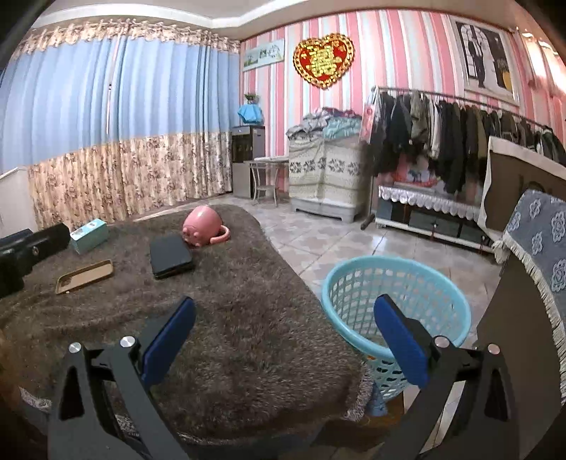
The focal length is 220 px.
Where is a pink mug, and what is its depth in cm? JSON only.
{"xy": [203, 227], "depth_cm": 42.3}
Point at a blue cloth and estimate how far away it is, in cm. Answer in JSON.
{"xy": [250, 114], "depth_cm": 260.5}
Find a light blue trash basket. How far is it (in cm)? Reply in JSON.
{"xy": [425, 296], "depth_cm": 34.5}
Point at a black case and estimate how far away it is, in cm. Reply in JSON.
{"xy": [169, 254], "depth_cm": 36.8}
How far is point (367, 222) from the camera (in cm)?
197.6
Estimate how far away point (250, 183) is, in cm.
283.9
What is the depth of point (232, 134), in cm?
277.5
